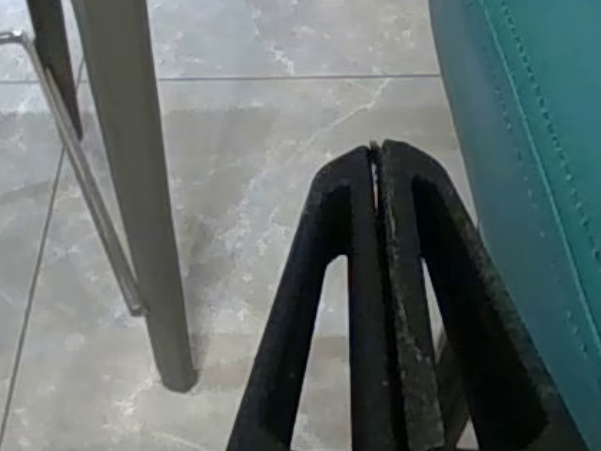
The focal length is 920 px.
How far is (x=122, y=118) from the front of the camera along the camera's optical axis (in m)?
0.665

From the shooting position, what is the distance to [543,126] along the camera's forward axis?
0.227m

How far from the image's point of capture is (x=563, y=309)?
0.192 meters

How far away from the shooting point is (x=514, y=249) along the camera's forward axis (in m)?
0.228

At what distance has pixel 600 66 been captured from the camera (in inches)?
9.26

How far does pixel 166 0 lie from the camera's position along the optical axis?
1.436 meters

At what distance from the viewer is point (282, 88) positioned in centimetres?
127.5

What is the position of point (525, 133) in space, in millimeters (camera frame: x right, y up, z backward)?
(56, 23, -230)

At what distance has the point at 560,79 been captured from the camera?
0.779 ft

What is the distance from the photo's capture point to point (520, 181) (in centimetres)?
22.6

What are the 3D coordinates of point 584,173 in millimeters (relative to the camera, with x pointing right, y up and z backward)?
(64, 12, -208)
